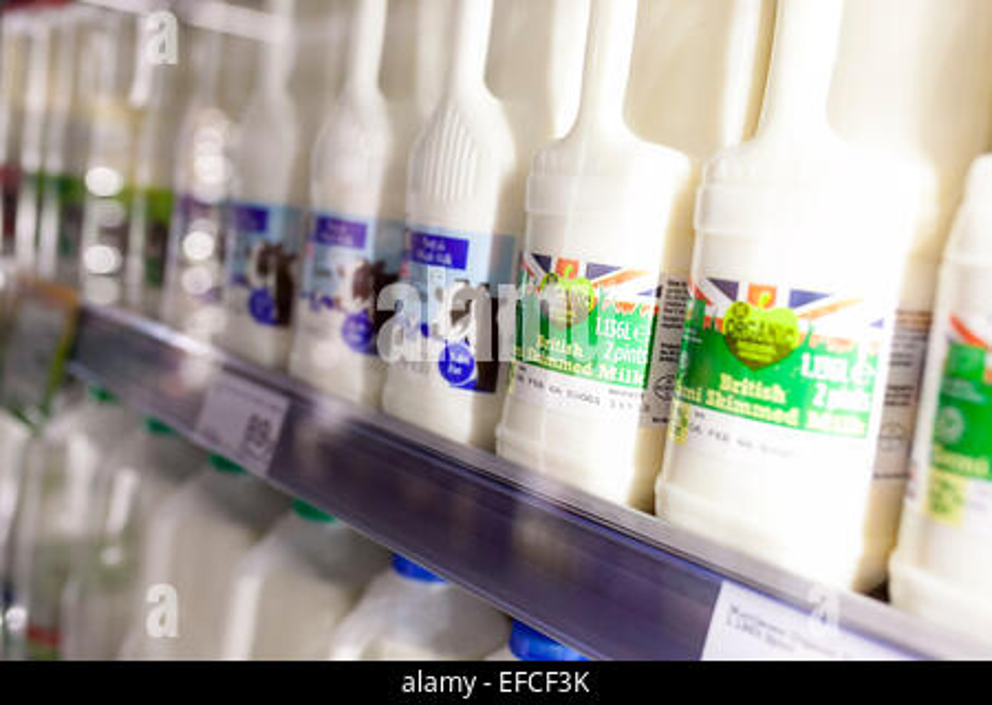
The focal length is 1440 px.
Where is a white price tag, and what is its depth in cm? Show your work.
Location: (783, 631)
Edge pixels: (710, 620), (907, 657)
Size in pixels = sqrt((907 - 710)**2 + (657 - 620)**2) = 200 px
Actual size ~ 7.1 cm
Distance = focal length * actual size / size in pixels = 1440 * 7.1 / 200 = 51.1 cm
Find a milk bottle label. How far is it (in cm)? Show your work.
Location: (781, 375)
Edge pixels: (680, 362), (885, 386)
Size in pixels = sqrt((885 - 680)**2 + (386 - 362)**2) = 206 px
Actual size ~ 7.7 cm
Distance = focal length * actual size / size in pixels = 1440 * 7.7 / 206 = 53.8 cm
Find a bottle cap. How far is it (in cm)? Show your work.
Location: (538, 646)
Edge pixels: (510, 635), (587, 659)
Size in pixels = sqrt((587 - 510)**2 + (659 - 635)**2) = 81 px
Actual size ~ 3.8 cm
Distance = focal length * actual size / size in pixels = 1440 * 3.8 / 81 = 67.6 cm
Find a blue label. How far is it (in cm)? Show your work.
Location: (466, 287)
Edge pixels: (455, 232), (464, 388)
Size in pixels = sqrt((464 - 455)**2 + (388 - 232)**2) = 156 px
Actual size ~ 7.3 cm
Distance = focal length * actual size / size in pixels = 1440 * 7.3 / 156 = 67.4 cm
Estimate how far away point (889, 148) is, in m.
0.56
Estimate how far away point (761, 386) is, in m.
0.54
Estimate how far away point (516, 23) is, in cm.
71.5
